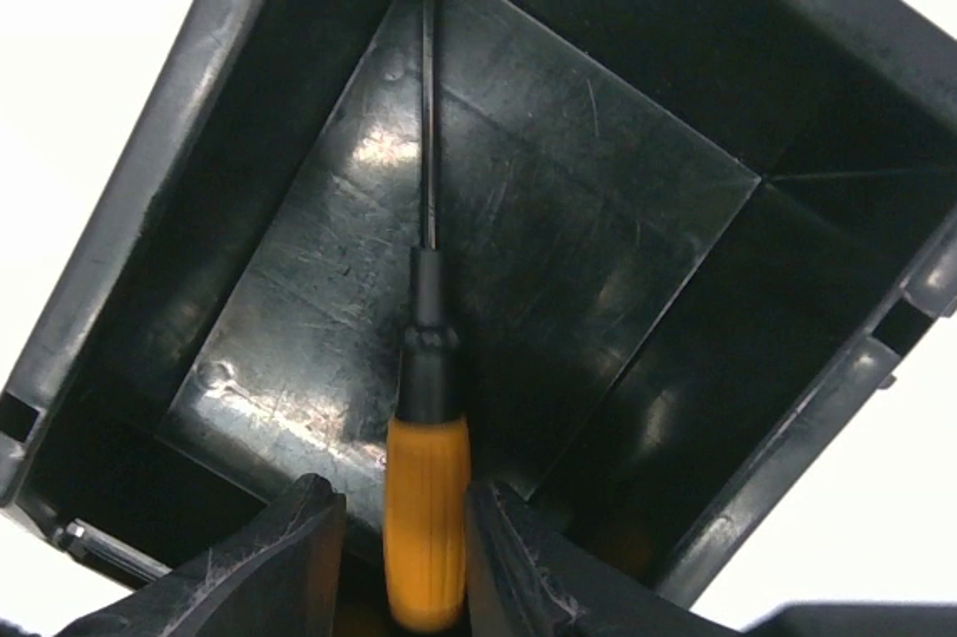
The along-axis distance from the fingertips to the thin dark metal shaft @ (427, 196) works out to 7.3 cm.
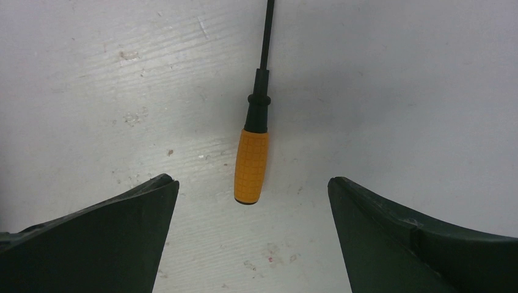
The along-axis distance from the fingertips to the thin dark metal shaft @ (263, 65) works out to 7.4 cm.
